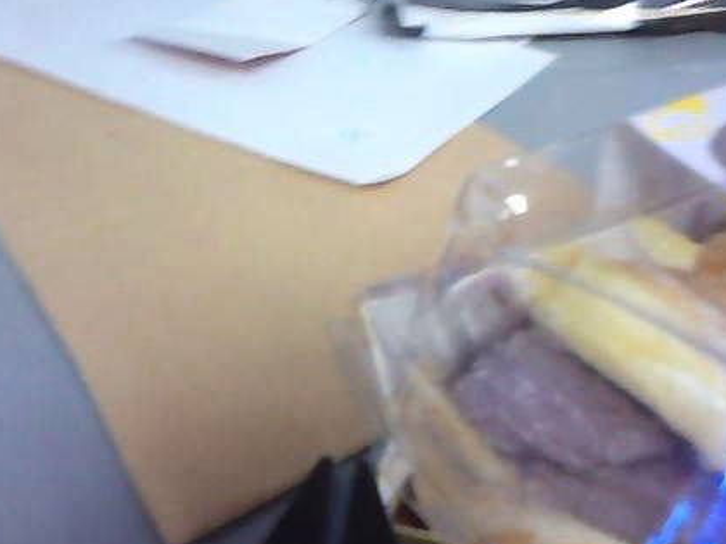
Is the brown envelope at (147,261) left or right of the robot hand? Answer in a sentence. The brown envelope at (147,261) is positioned to the gripper's left.
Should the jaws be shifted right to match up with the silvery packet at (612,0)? yes
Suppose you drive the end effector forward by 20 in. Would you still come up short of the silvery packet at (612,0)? no
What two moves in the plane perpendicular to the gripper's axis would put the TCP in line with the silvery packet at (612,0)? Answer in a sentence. Move the gripper 3.7 in to the right and 1.2 in down.
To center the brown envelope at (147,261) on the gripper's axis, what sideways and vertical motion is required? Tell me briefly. Shift 2.2 in to the left and 1.3 in down.
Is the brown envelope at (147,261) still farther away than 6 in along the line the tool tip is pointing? no
